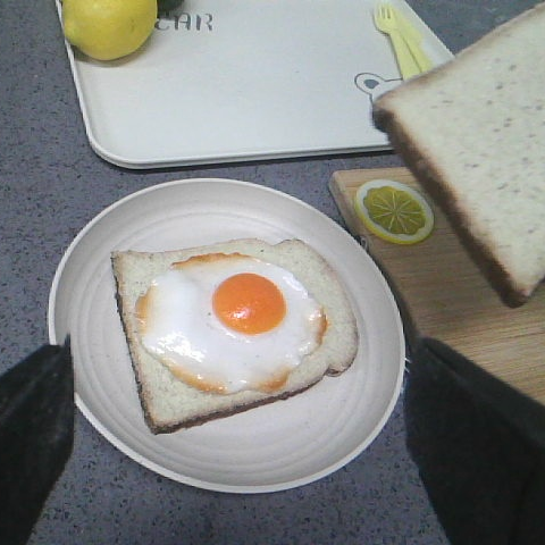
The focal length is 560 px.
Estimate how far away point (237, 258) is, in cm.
33.9
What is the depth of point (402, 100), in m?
0.250
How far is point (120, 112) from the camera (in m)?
0.433
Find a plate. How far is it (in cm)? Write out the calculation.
Location: (281, 445)
Endpoints: (65, 254), (388, 416)
Size in pixels = √((388 - 65)² + (416 - 254)²) = 361 px
Actual size ≈ 19.5 cm
Depth = focal length · actual size / size in pixels = 560 · 19.5 / 361 = 30.2 cm
